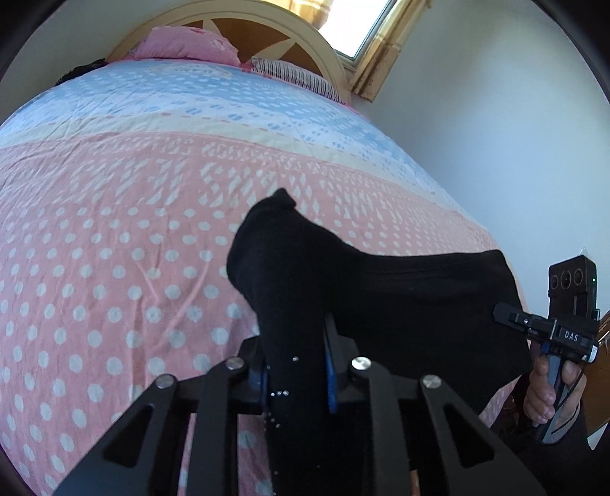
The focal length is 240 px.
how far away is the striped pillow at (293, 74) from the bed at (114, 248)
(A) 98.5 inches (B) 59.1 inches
B
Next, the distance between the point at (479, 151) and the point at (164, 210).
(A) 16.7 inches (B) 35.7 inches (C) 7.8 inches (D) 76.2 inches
D
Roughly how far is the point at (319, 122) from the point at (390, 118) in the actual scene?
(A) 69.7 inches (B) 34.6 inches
A
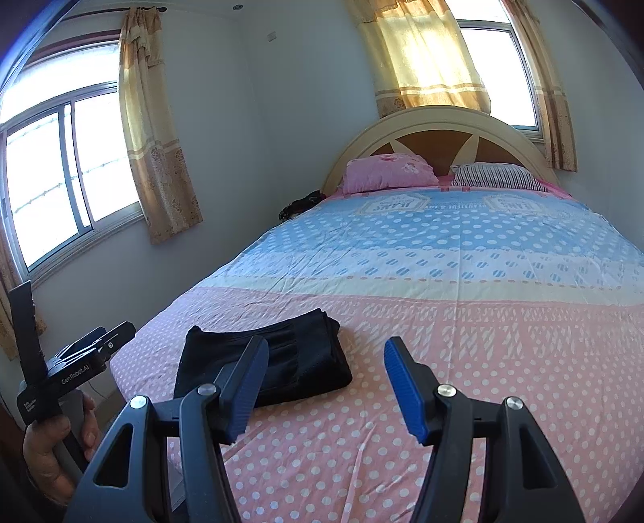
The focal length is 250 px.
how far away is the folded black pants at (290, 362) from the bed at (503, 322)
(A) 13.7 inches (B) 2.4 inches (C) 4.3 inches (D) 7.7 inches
A
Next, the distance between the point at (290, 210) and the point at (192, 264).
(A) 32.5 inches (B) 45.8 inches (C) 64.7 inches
A
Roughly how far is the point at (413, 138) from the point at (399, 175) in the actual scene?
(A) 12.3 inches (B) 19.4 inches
B
